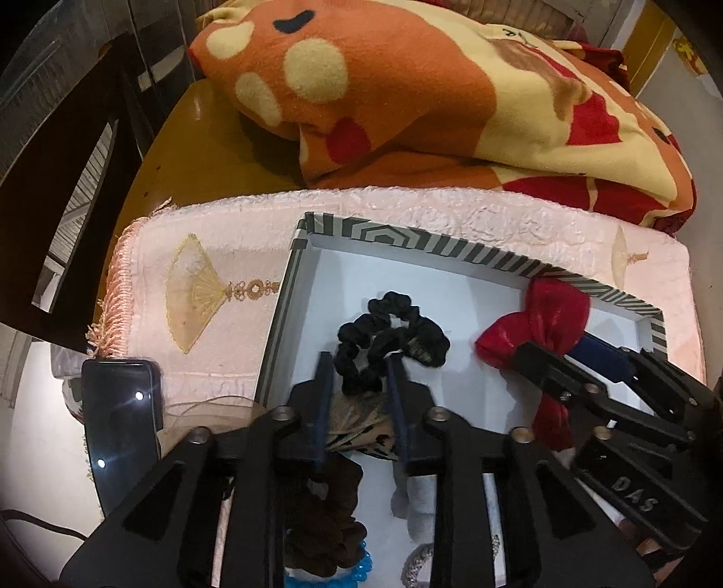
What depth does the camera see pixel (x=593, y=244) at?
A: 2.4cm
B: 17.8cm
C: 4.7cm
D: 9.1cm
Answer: B
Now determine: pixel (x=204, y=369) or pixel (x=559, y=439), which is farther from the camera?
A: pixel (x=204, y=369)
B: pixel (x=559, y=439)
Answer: A
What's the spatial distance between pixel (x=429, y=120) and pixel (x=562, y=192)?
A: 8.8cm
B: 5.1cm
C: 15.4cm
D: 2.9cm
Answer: C
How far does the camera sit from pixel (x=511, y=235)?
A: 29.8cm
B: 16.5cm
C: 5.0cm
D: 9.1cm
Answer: B
